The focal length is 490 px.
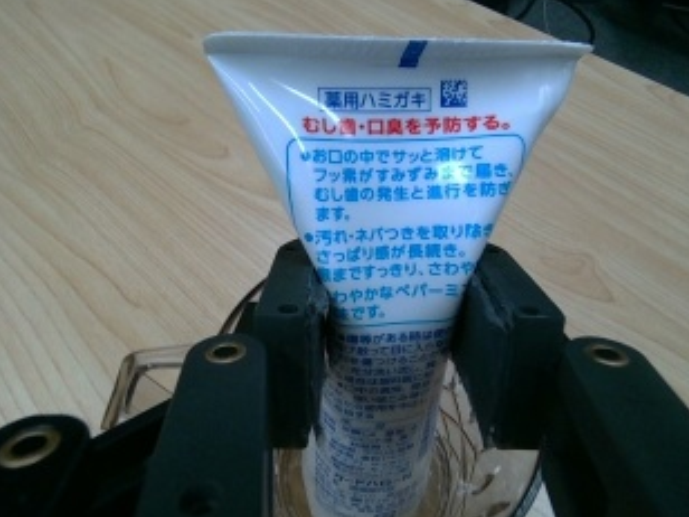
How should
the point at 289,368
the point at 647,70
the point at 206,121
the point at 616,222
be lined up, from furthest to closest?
the point at 647,70 → the point at 206,121 → the point at 616,222 → the point at 289,368

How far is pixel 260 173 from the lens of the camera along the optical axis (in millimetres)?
281

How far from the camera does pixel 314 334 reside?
79 mm

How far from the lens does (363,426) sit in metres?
0.097

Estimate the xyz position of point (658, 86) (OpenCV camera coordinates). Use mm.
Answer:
(207, -113, 316)

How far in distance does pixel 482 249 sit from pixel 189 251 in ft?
0.638

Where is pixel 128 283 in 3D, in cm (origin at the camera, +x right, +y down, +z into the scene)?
(-10.7, 1.2, 24.1)

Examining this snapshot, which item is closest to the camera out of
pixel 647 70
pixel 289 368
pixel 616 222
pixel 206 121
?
pixel 289 368

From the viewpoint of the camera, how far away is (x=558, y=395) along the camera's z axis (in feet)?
0.240

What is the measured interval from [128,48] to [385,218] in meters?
0.346

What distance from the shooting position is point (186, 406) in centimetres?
6.0

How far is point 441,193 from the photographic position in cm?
8.3

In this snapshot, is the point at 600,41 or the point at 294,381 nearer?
the point at 294,381

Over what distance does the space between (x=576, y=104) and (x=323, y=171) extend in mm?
285

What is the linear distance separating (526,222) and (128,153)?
9.19 inches

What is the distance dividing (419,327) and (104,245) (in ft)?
0.713

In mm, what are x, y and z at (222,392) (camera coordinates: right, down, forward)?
(-16, 17, 62)

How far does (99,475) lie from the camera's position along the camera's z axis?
6.1 centimetres

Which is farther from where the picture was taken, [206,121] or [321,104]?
[206,121]

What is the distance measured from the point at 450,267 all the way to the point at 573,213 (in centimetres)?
20.3

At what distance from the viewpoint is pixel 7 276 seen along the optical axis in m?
0.246

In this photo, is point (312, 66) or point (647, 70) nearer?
point (312, 66)

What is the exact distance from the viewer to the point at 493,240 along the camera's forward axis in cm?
25.1
